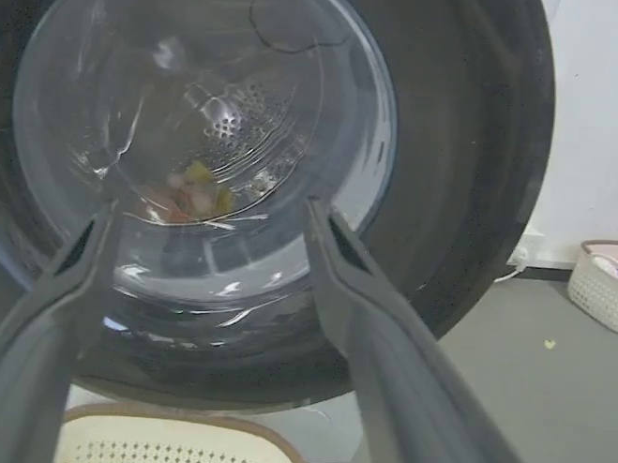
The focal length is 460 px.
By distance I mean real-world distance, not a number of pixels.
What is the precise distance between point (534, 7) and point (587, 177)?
1147 mm

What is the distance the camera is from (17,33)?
0.304m

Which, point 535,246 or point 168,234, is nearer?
point 168,234

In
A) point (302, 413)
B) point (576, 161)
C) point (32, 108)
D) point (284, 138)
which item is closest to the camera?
point (32, 108)

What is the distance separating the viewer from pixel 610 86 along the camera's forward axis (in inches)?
46.64

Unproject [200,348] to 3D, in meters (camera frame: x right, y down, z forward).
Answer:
(-0.104, 0.113, 0.442)

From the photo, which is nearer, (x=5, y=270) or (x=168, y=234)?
(x=5, y=270)

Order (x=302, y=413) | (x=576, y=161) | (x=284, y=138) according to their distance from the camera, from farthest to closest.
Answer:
(x=576, y=161) > (x=302, y=413) > (x=284, y=138)

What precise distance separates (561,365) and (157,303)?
993 mm

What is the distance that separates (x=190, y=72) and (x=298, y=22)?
10.4cm

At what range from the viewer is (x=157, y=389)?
0.422 m

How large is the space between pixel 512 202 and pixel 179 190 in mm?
289

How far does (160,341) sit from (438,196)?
11.24 inches

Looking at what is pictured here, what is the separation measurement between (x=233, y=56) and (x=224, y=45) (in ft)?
0.044

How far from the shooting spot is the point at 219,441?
1.817ft

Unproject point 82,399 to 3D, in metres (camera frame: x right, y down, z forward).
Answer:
(-0.253, 0.192, 0.495)

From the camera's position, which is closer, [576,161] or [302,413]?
[302,413]

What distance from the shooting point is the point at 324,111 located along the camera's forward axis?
435 millimetres

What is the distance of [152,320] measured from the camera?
1.419 ft

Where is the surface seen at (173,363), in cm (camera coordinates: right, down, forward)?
(-12.8, 12.7, 43.5)

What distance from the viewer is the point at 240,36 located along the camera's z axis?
0.382 metres

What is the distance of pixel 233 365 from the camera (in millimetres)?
444

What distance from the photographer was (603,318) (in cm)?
134.0
